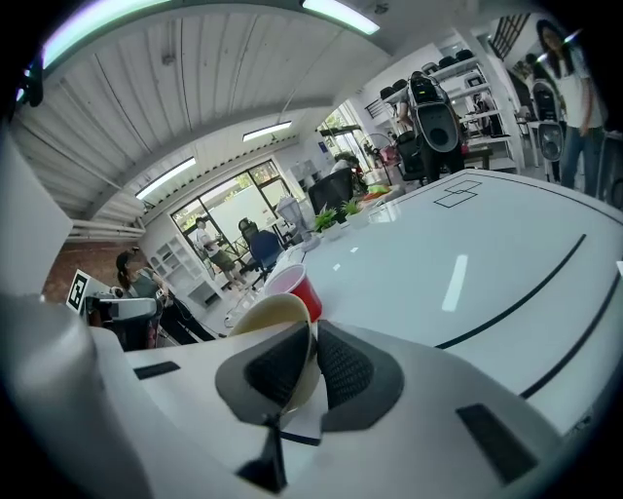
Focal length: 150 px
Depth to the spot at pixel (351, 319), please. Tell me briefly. From where the picture was taken, the spot at pixel (351, 319) is about 18.5 centimetres away.
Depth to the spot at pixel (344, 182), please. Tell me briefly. From where the picture was taken, the spot at pixel (344, 182) is about 113.7 centimetres away.
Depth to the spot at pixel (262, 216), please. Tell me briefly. From where the picture was taken, the spot at pixel (262, 216) is about 407.8 centimetres away.
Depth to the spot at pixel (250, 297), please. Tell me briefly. From where the picture was taken, the spot at pixel (250, 297) is about 232.0 centimetres away.
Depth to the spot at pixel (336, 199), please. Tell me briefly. From where the picture was taken, the spot at pixel (336, 199) is about 114.8 centimetres away.
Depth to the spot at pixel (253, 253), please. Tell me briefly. From where the picture was taken, the spot at pixel (253, 253) is about 210.4 centimetres away.
